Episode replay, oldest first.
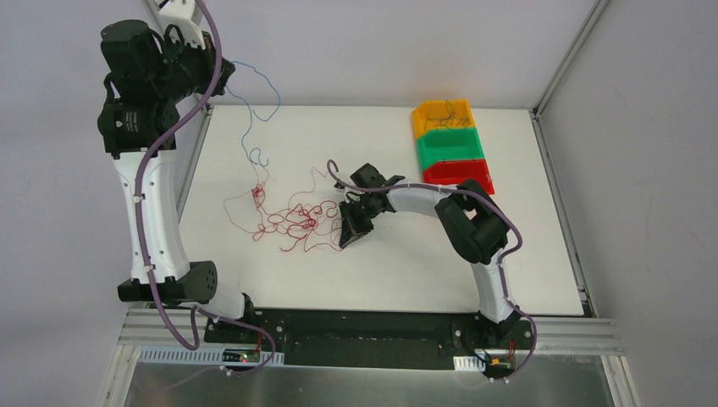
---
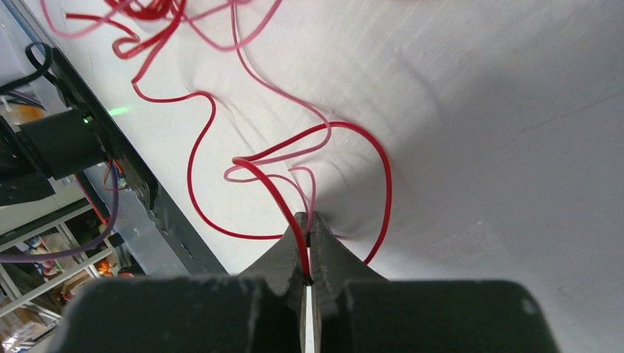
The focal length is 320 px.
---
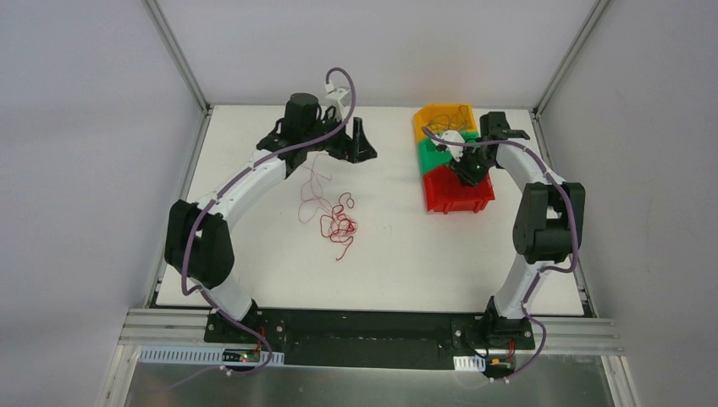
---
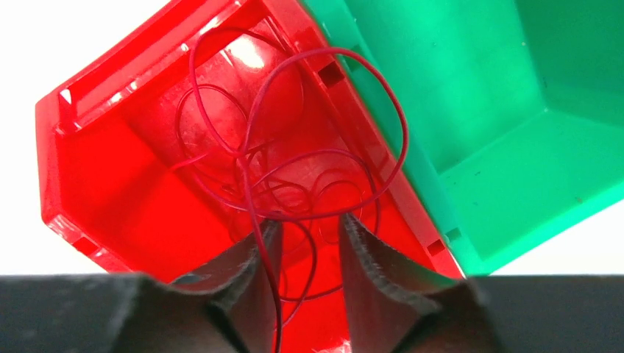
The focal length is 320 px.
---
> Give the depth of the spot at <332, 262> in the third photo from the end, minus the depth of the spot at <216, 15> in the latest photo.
-3.9 cm
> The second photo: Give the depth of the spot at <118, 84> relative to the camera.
roughly 25.5 cm
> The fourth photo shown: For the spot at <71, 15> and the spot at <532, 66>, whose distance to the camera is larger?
the spot at <532, 66>
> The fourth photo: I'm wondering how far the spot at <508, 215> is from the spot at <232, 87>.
roughly 15.9 cm
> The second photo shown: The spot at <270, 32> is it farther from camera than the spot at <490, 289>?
yes
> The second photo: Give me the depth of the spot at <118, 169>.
roughly 37.2 cm
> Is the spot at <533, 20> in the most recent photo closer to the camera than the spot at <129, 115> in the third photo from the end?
yes
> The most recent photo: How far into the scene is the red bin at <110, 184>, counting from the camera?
roughly 14.0 cm
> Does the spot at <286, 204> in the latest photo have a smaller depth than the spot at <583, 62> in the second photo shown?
no
